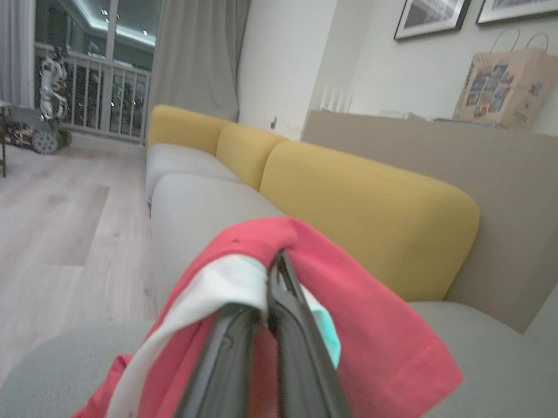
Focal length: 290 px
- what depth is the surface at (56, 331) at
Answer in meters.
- It's about 0.813m away.
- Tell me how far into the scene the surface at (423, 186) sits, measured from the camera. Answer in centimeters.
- Close to 89.0cm.
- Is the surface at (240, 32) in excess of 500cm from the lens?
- No
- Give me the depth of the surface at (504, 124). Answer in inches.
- Maybe 41.3in.
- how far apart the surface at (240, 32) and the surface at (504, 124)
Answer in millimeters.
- About 3282mm apart.
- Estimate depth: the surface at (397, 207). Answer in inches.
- Looks like 35.3in.
